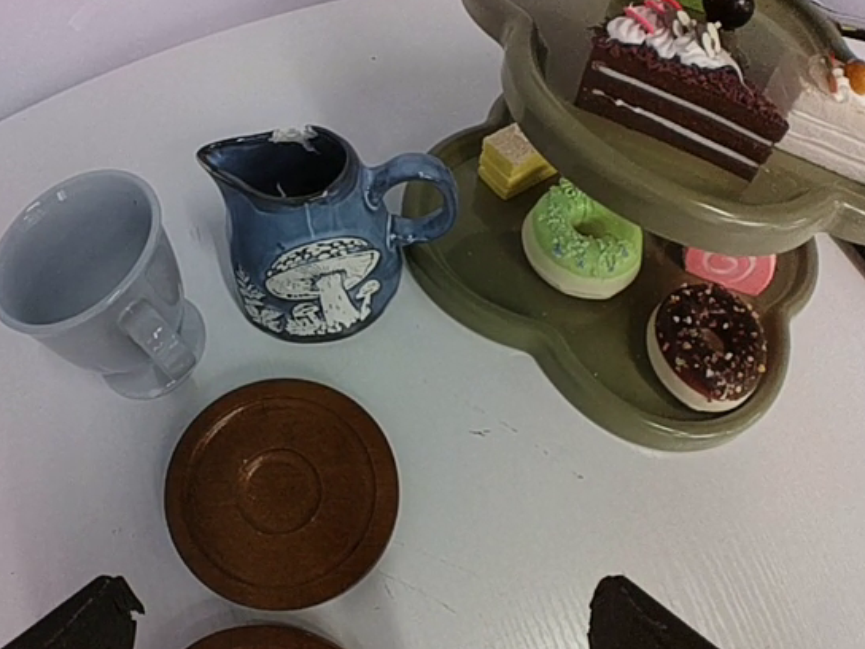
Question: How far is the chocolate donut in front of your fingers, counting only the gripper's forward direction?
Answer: approx. 15.0 cm

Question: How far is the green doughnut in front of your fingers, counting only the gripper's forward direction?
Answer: approx. 18.8 cm

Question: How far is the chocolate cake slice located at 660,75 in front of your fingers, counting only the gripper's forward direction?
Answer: approx. 10.3 cm

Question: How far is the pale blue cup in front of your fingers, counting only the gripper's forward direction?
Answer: approx. 16.9 cm

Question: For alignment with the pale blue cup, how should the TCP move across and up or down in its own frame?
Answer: left 13.9 cm, up 0.9 cm

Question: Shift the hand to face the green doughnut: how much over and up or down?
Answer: right 10.8 cm, up 1.9 cm

